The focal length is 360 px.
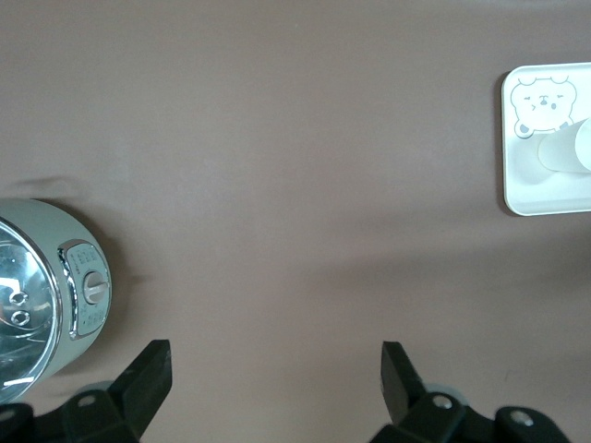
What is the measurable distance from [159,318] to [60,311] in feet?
0.514

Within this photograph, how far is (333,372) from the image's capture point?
0.555m

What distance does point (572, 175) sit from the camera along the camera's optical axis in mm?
546

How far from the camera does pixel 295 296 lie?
54.3 cm

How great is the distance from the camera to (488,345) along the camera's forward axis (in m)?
0.563

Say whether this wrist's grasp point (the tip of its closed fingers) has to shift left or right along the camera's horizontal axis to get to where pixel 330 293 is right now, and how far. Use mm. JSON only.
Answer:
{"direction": "right", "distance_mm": 59}

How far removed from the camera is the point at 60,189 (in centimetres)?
51.6

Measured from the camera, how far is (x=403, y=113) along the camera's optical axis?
0.530 metres

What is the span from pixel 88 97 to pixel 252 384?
48.9 cm

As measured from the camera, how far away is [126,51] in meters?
0.506

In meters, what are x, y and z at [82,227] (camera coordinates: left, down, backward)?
(0.299, 0.003, -0.492)

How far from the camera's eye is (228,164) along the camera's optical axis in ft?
1.719

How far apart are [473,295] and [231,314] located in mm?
375

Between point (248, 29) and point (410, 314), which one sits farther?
point (410, 314)

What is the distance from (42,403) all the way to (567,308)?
32.62 inches

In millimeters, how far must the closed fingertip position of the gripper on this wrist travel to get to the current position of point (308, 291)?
382

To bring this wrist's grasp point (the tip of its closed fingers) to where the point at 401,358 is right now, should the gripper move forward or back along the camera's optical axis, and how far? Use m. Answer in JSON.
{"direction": "back", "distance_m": 0.034}

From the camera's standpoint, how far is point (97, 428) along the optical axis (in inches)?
3.70

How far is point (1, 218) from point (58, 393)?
0.303m

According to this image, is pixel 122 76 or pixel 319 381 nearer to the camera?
pixel 122 76

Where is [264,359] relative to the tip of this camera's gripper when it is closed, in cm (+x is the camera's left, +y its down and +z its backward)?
(4.2, 14.4, -38.4)

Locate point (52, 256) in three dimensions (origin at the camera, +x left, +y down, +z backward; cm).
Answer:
(28.0, 3.5, -40.4)

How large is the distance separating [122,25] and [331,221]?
409 millimetres

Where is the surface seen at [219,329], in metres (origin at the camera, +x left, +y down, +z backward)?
(0.120, 0.157, -0.542)
